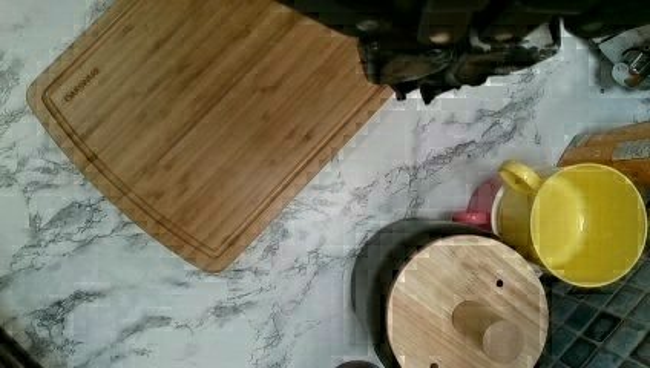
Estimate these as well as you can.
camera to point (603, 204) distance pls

I'd estimate 452 mm.

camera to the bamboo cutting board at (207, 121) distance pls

I'd estimate 531 mm.

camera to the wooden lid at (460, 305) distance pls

I'd estimate 394 mm.

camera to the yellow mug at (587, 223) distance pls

I'd estimate 471 mm.

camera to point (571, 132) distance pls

I'd estimate 586 mm.

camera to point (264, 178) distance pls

I'd estimate 536 mm.

